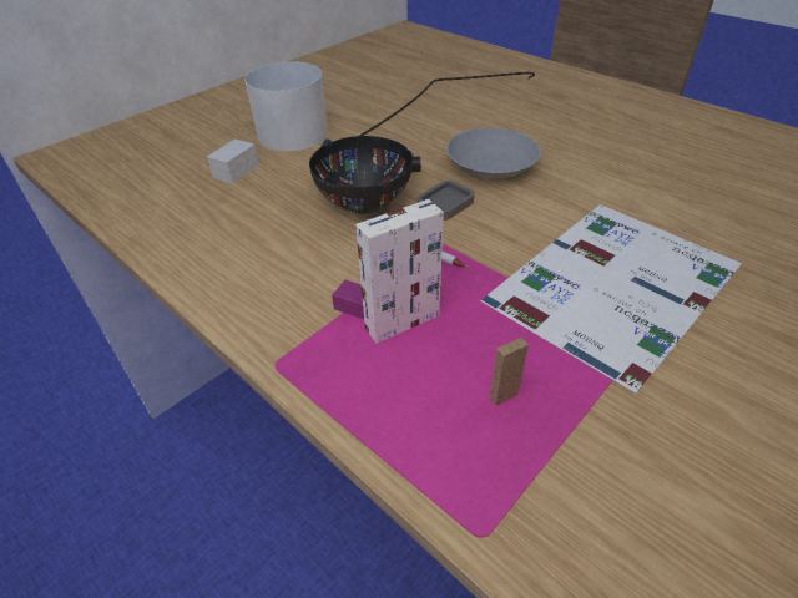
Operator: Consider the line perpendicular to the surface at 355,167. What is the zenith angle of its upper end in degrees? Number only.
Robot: 53
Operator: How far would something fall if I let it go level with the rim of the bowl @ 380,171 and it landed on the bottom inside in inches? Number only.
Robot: 2.9
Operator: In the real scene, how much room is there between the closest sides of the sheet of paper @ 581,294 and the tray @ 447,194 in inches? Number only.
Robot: 5.8
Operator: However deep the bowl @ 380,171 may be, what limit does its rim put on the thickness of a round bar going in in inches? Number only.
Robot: 6.0
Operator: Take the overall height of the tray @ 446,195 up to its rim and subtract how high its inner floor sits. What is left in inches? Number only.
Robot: 0.3
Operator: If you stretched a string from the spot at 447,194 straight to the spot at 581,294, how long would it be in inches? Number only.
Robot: 11.0
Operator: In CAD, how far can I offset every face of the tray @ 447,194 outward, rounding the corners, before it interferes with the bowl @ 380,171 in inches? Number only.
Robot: 1.1
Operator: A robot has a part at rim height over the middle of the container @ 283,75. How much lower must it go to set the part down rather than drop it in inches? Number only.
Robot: 4.0
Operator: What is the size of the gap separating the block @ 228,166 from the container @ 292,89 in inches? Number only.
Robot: 2.2
